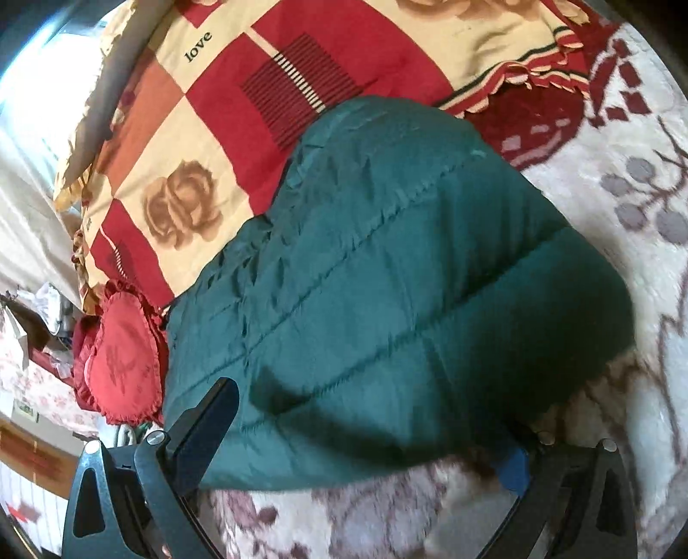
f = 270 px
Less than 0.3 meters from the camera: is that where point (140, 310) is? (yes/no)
No.
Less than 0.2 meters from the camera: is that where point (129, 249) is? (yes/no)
No.
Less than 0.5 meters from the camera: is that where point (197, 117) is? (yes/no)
Yes.
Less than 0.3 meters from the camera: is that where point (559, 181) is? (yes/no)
Yes.
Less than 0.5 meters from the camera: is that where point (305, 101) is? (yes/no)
Yes.
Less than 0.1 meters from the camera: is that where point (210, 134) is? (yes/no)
No.
